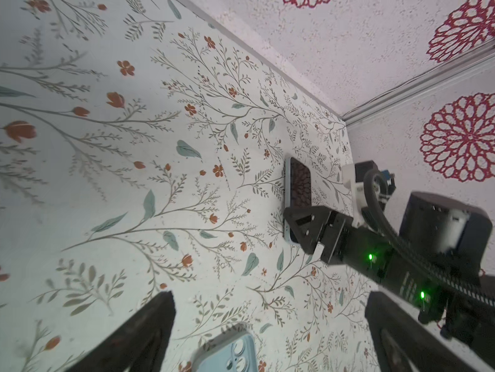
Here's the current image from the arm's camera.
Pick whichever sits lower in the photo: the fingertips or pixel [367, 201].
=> The fingertips
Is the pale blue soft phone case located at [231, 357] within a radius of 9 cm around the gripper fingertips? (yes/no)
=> No
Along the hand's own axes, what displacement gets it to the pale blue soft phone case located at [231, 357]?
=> 4.2 cm left, 18.0 cm down and 6.7 cm forward
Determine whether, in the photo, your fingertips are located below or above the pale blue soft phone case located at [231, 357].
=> Above
